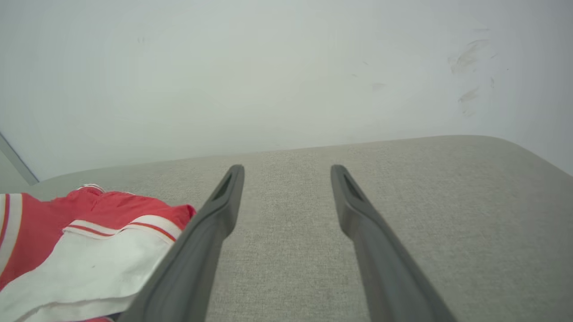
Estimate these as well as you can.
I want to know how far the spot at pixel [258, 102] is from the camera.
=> Approximately 22.1 inches.
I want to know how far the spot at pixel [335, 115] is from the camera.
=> Approximately 22.0 inches.
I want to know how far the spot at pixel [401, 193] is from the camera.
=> Approximately 10.7 inches.
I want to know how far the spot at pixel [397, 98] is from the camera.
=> Approximately 20.6 inches.
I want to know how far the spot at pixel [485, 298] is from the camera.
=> Approximately 6.3 inches.
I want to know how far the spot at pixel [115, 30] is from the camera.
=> Approximately 20.0 inches.
